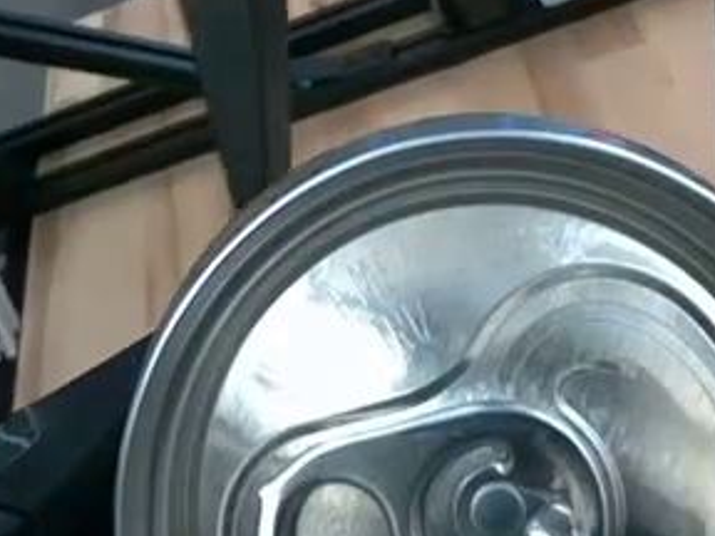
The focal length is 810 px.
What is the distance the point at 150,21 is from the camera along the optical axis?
2.113 feet

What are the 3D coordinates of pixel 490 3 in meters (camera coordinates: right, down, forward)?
(0.082, -0.163, 0.487)

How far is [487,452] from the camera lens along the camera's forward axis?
7.3cm

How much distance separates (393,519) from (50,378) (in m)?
0.505

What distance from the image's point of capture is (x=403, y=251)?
0.077m

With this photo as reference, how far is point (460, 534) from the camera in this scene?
0.239 feet

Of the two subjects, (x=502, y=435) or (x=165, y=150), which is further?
(x=165, y=150)

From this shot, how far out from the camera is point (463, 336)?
0.075 meters

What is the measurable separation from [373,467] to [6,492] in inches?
1.19

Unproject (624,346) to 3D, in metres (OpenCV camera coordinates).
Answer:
(0.024, 0.007, 0.073)

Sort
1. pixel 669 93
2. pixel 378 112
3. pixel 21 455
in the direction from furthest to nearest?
1. pixel 378 112
2. pixel 669 93
3. pixel 21 455

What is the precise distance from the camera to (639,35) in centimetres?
47.9

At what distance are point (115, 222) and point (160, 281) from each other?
70mm

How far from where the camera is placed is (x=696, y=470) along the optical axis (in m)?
0.070

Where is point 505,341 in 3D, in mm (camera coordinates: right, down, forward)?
(14, 7, 75)

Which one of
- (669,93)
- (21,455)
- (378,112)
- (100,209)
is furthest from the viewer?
(100,209)

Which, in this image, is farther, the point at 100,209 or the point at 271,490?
the point at 100,209

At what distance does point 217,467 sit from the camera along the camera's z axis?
0.248 ft

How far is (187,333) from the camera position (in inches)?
3.03

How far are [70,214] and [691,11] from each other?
17.48 inches

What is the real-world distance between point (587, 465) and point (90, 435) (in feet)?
0.146

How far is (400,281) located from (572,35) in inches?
18.32

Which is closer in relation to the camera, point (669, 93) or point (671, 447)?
point (671, 447)
